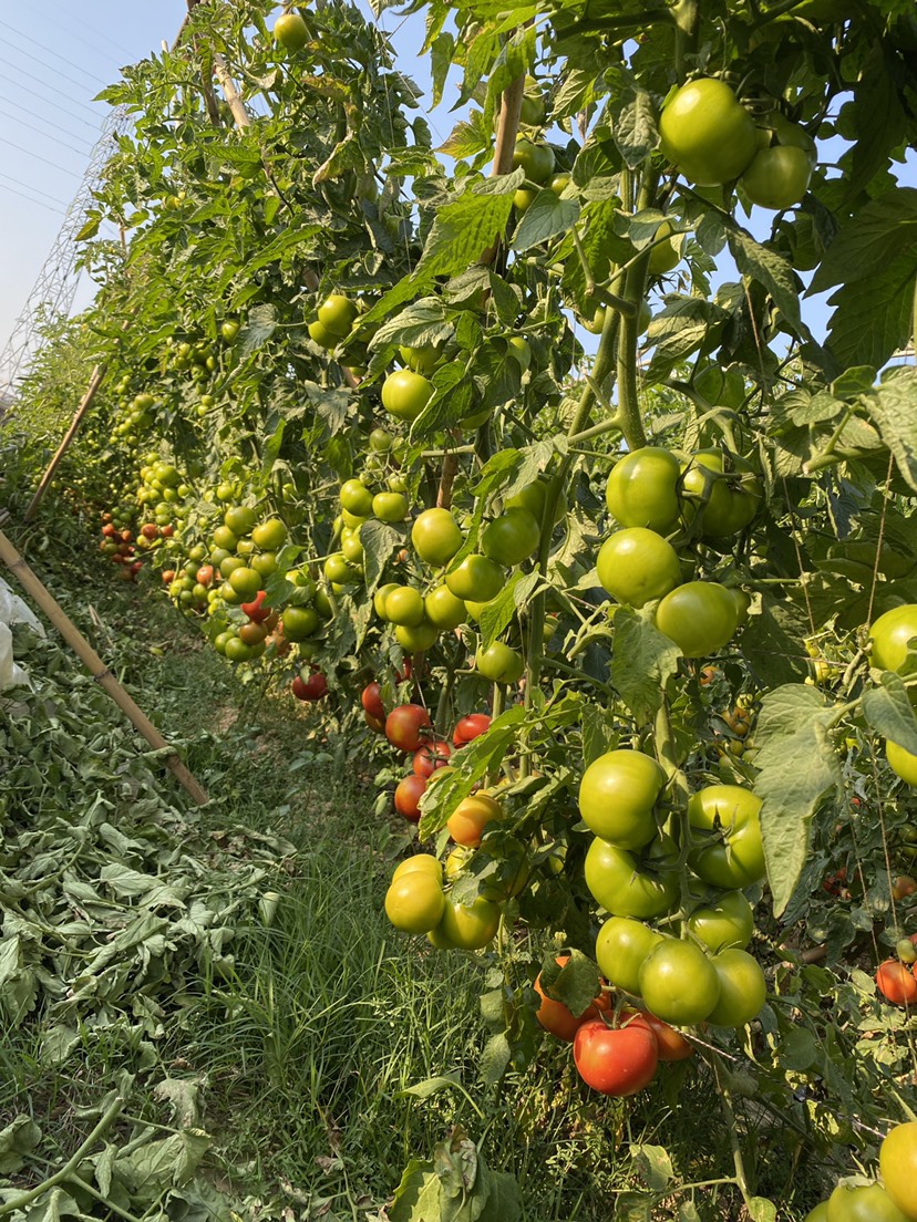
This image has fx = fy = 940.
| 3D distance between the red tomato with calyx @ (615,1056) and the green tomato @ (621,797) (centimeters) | 29.9 |
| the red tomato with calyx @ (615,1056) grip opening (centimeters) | 7.3 |
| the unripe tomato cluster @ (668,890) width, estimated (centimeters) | 11.5 |
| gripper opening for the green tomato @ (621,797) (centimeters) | 6.8 |
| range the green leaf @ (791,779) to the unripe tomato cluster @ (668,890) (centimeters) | 17.9 |
